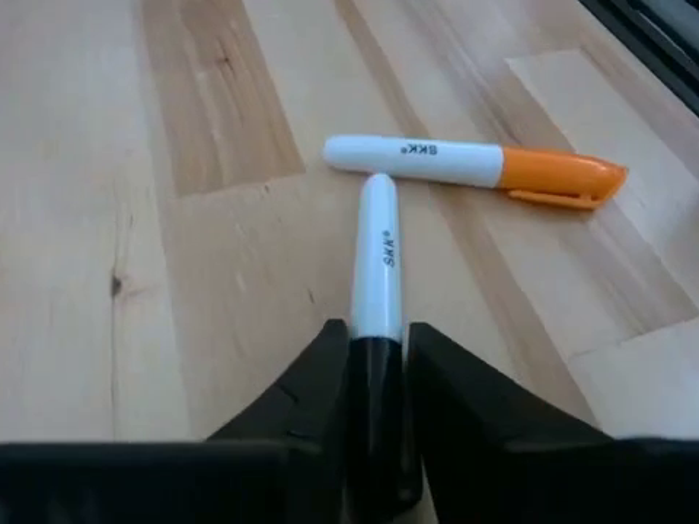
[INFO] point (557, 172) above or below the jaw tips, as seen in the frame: Above.
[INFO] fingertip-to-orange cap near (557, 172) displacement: 4.6 centimeters right, 3.7 centimeters up, 2.6 centimeters forward.
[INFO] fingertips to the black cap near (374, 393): 2.1 centimeters.
